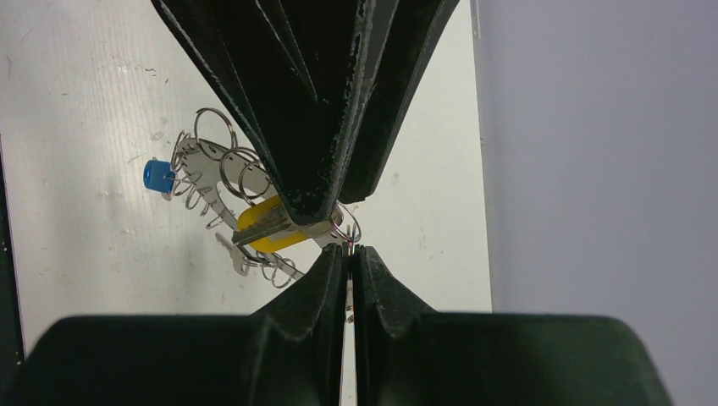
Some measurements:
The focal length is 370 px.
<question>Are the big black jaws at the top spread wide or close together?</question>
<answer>Close together</answer>
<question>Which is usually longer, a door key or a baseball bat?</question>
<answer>A baseball bat</answer>
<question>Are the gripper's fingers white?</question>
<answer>No, the gripper's fingers are black.</answer>
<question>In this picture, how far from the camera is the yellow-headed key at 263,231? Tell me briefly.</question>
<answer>Approximately 0.152m.</answer>
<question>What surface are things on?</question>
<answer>They are on a pale, whitish flat surface with some small marks.</answer>
